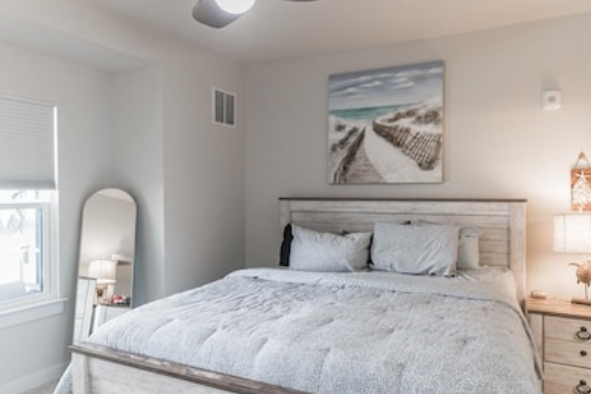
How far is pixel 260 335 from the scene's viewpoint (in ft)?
6.38

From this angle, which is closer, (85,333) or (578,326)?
(578,326)

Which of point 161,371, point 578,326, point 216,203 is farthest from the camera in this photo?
point 216,203

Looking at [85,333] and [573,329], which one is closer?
[573,329]

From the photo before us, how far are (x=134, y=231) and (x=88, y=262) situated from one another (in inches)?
15.2

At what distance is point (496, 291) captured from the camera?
2.52 metres

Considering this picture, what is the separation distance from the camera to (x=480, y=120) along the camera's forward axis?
3.47 m

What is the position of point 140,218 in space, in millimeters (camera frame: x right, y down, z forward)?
(-1213, 158, 3585)

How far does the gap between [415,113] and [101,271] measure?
2.72 metres

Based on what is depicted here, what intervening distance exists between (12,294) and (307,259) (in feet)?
6.69

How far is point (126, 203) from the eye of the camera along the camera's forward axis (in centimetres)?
350

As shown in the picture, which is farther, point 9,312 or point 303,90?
point 303,90

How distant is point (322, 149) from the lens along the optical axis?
13.4 ft

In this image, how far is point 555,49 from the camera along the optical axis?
3.19 meters

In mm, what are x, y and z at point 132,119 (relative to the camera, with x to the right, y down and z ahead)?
(-1309, -631, 3627)

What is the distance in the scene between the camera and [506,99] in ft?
11.1

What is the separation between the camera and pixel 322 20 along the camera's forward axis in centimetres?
319

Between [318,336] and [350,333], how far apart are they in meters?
0.13

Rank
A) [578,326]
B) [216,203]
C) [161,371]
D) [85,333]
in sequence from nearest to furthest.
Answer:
[161,371], [578,326], [85,333], [216,203]

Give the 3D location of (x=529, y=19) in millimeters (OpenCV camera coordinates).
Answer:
(1680, -1280, 3171)

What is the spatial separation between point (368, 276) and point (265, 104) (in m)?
2.16

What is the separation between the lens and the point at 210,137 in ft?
13.2

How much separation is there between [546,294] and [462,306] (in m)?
1.36
